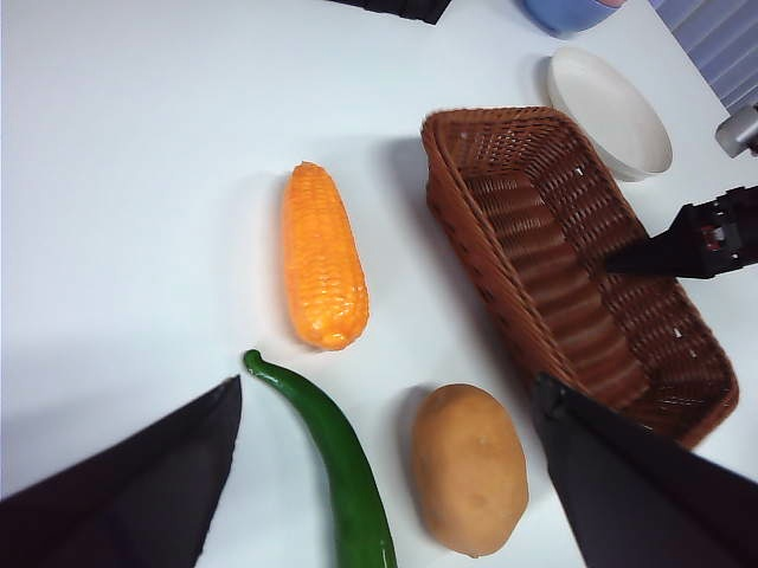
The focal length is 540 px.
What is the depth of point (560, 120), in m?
0.466
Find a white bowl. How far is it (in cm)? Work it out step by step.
Position in the image: (610, 113)
Edge pixels: (554, 53), (663, 172)
Span in the image = sqrt((663 - 554)**2 + (172 - 53)**2) = 161 px
Physical span ~ 20.0 cm
Depth = focal length * physical span / span in the image = 540 * 20.0 / 161 = 67.1 cm
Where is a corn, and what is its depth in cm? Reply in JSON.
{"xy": [322, 255], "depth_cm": 32.5}
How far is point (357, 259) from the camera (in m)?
0.341
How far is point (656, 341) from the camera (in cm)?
43.2
